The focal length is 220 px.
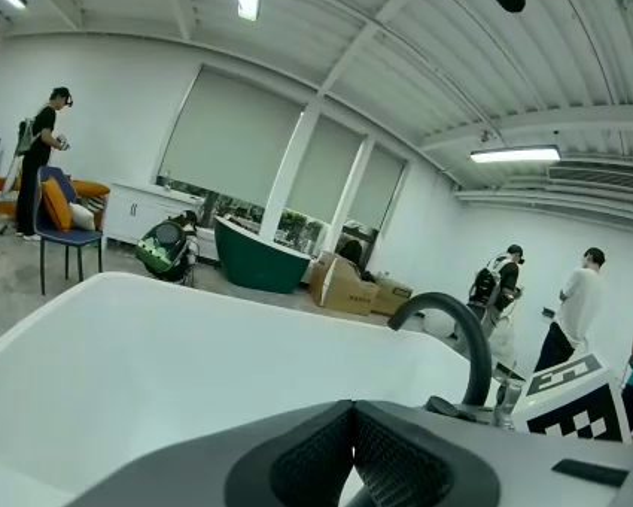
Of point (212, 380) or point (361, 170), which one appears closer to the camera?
point (212, 380)

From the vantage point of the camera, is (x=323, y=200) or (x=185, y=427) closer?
(x=185, y=427)

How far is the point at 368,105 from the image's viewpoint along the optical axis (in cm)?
291.8

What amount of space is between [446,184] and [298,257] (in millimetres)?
3128

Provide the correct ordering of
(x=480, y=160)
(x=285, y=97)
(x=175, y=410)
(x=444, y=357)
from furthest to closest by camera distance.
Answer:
1. (x=285, y=97)
2. (x=480, y=160)
3. (x=444, y=357)
4. (x=175, y=410)

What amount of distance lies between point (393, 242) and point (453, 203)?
5.029 feet

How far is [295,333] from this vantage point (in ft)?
2.545

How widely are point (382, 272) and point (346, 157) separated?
195.6 cm

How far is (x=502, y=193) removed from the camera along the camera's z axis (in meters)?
2.751

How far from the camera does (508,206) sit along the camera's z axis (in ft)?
9.756

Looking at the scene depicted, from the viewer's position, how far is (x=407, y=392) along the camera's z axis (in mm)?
950

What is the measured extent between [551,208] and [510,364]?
2.383 m

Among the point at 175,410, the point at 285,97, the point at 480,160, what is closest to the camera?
the point at 175,410

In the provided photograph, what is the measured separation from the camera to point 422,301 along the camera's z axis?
10.80 inches

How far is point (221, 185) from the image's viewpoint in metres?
3.001

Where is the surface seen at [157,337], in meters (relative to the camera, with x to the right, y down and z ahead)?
(-0.499, 0.238, 0.601)

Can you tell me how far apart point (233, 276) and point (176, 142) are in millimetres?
1953

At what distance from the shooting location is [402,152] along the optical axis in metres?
3.449

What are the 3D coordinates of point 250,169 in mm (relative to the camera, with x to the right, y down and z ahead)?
(-901, -1158, 3060)

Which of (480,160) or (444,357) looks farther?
(480,160)

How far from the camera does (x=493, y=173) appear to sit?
3014 mm

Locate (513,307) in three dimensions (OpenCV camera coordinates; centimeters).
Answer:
(285.3, 70.1, 247.1)

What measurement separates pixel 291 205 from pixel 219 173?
1.059 metres
